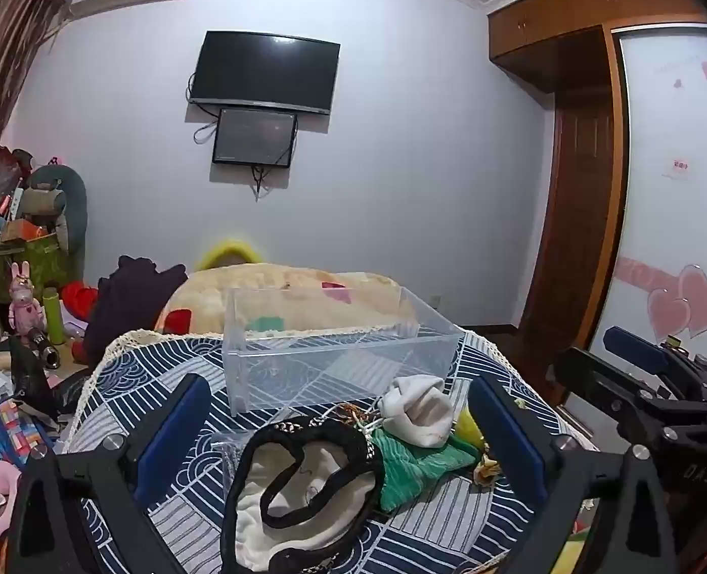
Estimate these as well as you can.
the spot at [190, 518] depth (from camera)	16 centimetres
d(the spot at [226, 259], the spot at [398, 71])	147 centimetres
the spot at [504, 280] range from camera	222 centimetres
